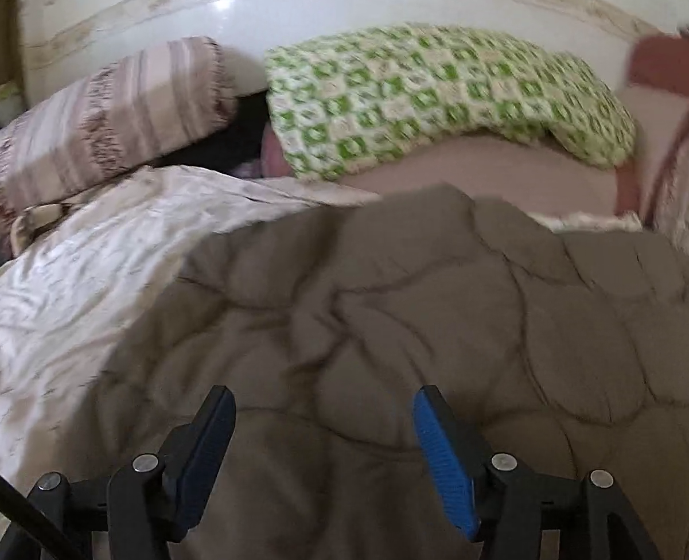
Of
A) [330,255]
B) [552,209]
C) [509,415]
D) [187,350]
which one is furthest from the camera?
[552,209]

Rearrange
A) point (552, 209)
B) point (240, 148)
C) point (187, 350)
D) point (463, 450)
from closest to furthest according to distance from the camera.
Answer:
point (463, 450) → point (187, 350) → point (552, 209) → point (240, 148)

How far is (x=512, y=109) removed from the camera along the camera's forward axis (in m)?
0.47

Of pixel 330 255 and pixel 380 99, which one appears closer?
pixel 330 255

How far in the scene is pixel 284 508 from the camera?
0.11 m

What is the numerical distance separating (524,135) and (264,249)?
530 mm

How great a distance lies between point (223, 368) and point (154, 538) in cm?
12.7

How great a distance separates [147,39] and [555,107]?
1.00 m

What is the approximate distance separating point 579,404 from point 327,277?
16.1cm

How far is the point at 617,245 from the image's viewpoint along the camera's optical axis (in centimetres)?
23.4

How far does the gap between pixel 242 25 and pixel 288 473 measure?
0.96m

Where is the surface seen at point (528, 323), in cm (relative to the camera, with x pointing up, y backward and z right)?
(-2.1, -15.8, 9.2)

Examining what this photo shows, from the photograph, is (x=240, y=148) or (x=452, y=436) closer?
(x=452, y=436)

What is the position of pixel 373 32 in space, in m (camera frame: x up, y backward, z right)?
(0.455, -0.532, 0.058)

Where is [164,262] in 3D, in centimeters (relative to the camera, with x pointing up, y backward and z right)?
(2.5, -41.9, -23.3)

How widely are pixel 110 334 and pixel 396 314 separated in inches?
11.46

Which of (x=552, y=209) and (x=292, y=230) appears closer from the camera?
(x=292, y=230)

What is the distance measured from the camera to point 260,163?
0.68m

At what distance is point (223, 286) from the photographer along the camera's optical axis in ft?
0.77

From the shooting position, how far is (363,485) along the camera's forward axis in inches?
4.68

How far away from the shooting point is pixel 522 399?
13.1 cm

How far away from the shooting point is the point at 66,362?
0.26 meters

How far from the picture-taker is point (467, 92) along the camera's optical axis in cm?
47.5
